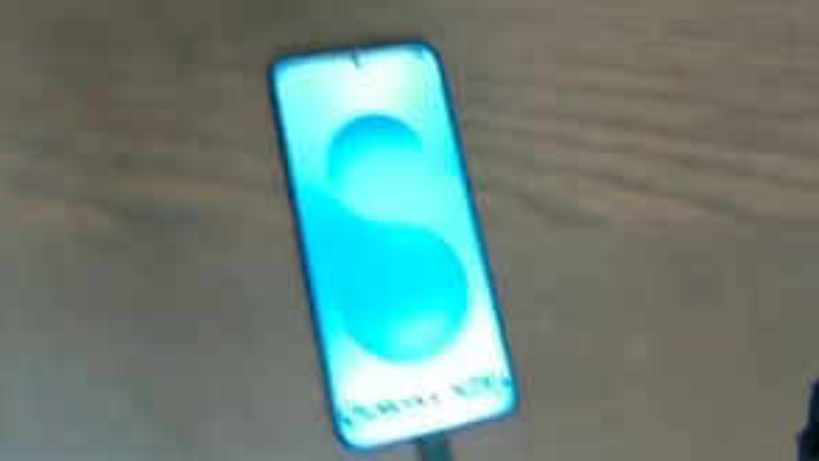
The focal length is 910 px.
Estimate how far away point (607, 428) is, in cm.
37.8
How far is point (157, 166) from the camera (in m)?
0.361
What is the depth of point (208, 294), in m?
0.352
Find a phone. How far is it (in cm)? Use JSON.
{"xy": [417, 370], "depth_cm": 35.7}
